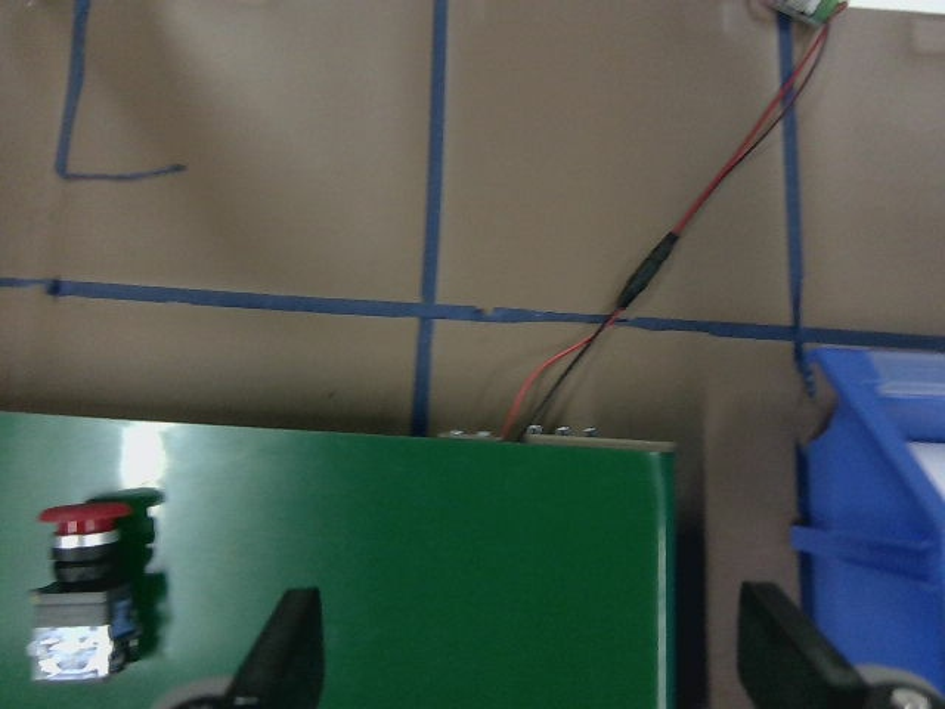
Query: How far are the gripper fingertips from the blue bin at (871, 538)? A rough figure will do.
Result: approximately 25 centimeters
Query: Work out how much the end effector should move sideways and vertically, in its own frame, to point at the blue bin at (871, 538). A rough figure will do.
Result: right: 18 centimeters, down: 5 centimeters
